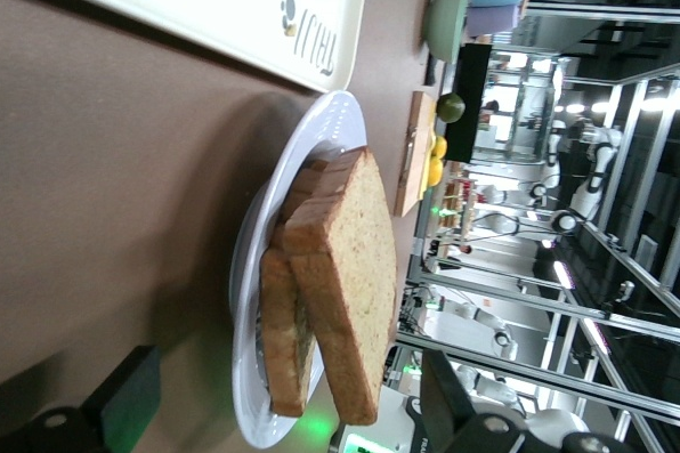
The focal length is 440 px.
What distance separates the plate located at 249,269 from the camera in inches?
Answer: around 7.4 inches
So is the top slice located at 349,281 left of the fingers, or right of them?
Answer: right
What is the projected distance from the fingertips to the top slice located at 349,281 along the approach direction in inches?
Answer: around 1.8 inches
lateral delta fingertips to the plate located at 249,269
I need it in inches.
Answer: 0.8 inches left
